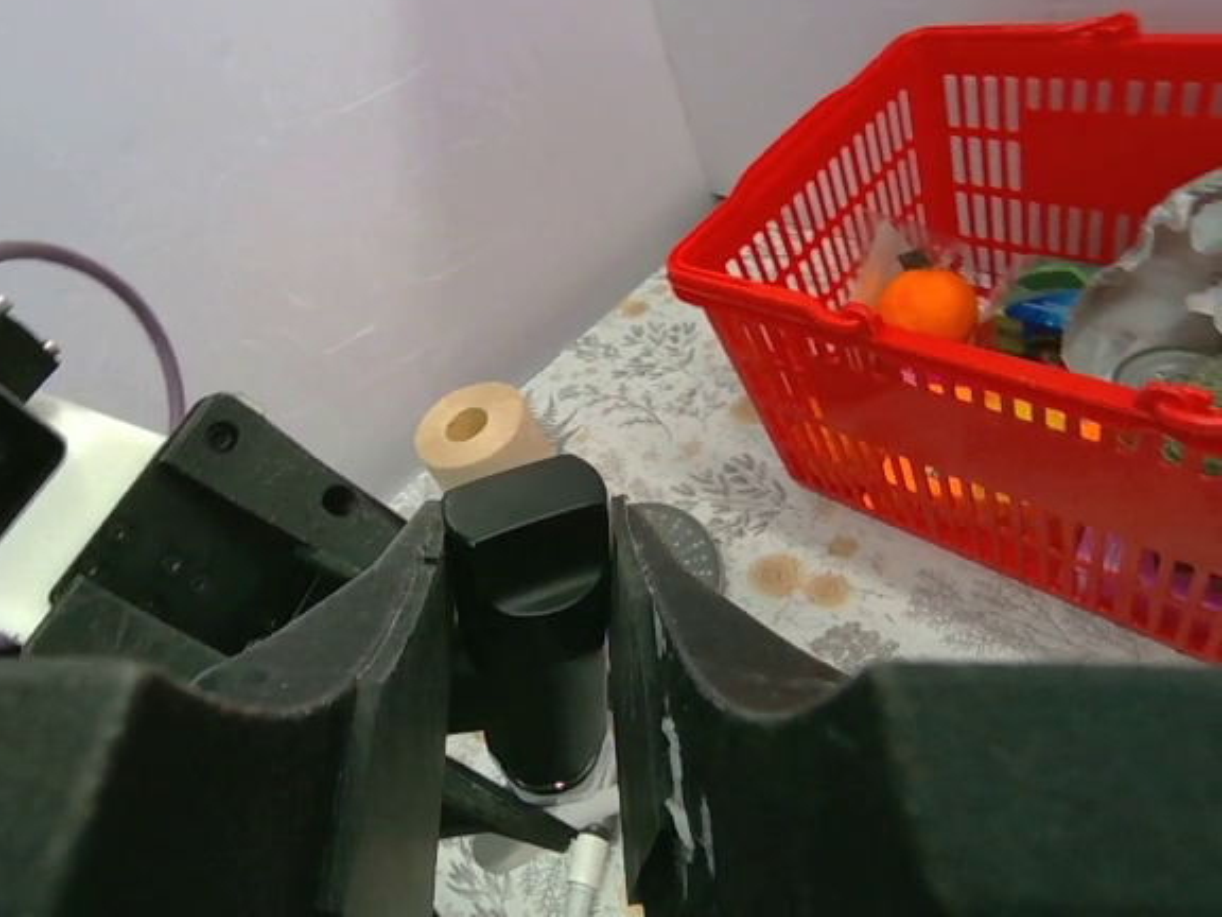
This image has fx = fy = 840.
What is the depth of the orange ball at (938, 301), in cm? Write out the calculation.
Actual size ≈ 6.7 cm
Opposite edges: (885, 290), (976, 310)
Size in pixels = √((976 - 885)² + (310 - 290)²) = 93 px
Depth = focal length · actual size / size in pixels = 840 · 6.7 / 93 = 60.5 cm
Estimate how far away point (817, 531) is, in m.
0.65
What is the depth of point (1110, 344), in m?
0.57
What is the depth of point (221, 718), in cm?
4.1
